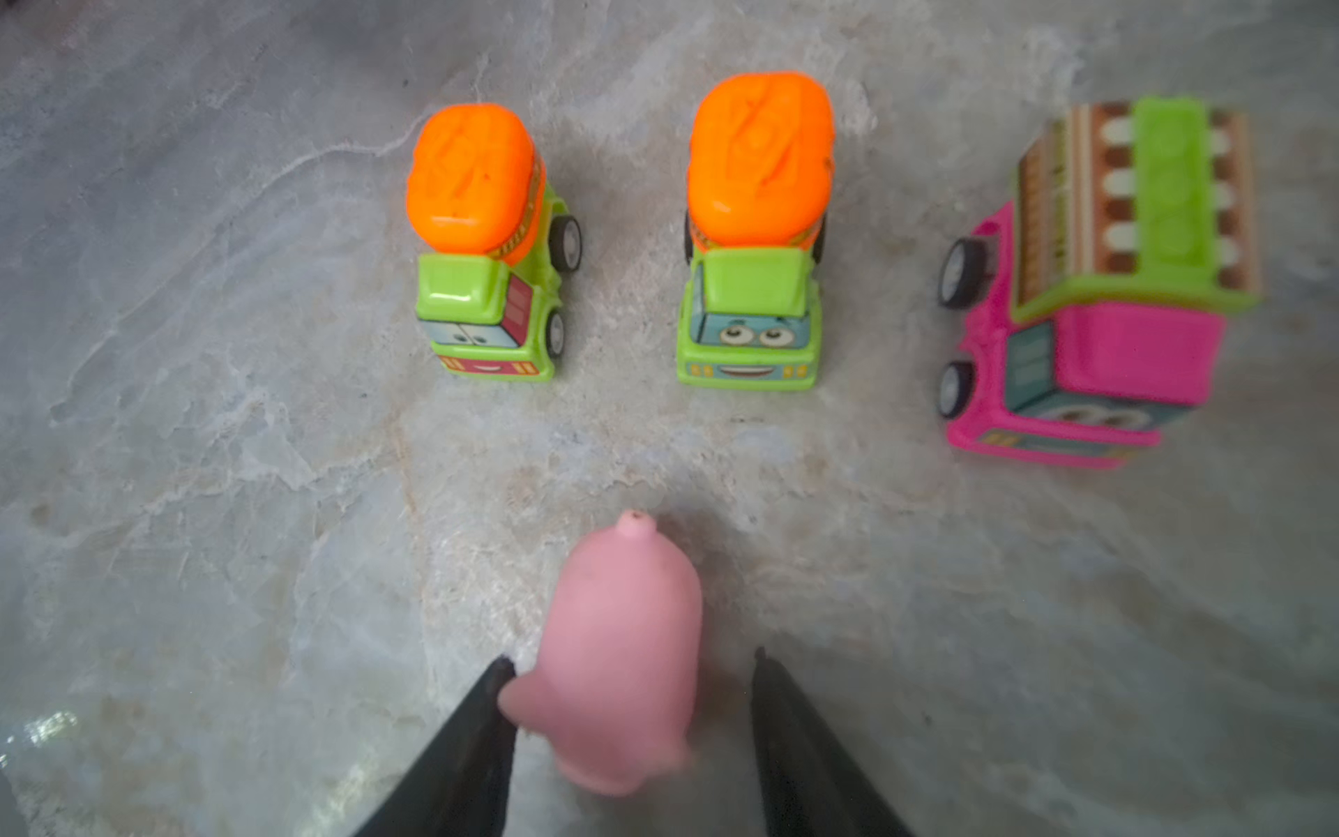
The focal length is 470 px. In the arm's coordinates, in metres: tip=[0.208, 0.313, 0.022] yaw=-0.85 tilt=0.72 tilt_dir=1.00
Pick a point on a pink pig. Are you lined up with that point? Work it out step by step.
Pink pig: at (626, 602)
Going straight down, the gripper lands at: (628, 685)
Error right in the image: about 0.003 m
Error up in the image: about 0.017 m
Image right, in the arm's axes = (cos(yaw), sin(yaw)) = (cos(-0.85), sin(-0.85)) = (0.660, -0.751)
Image up, in the arm's axes = (-sin(yaw), cos(yaw)) = (0.751, 0.660)
Move = error right * image right + error up * image up = 0.003 * (0.660, -0.751) + 0.017 * (0.751, 0.660) = (0.015, 0.009) m
New position = tip + move = (0.208, 0.313) + (0.015, 0.009) = (0.223, 0.322) m
Distance to move = sqrt(0.015^2 + 0.009^2) = 0.017 m
Lined up (within 0.02 m)? 0.017 < 0.02, so yes
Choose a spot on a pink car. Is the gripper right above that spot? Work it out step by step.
Pink car: at (1100, 290)
Going straight down, the gripper lands at: (628, 685)
Error right in the image: about 0.075 m
Error up in the image: about 0.060 m
Image right, in the arm's axes = (cos(yaw), sin(yaw)) = (cos(-0.85), sin(-0.85)) = (0.660, -0.751)
Image up, in the arm's axes = (-sin(yaw), cos(yaw)) = (0.751, 0.660)
Move = error right * image right + error up * image up = 0.075 * (0.660, -0.751) + 0.060 * (0.751, 0.660) = (0.095, -0.017) m
New position = tip + move = (0.208, 0.313) + (0.095, -0.017) = (0.303, 0.296) m
Distance to move = sqrt(0.095^2 + (-0.017)^2) = 0.097 m
Lined up (within 0.02 m)? 0.097 >= 0.02, so no
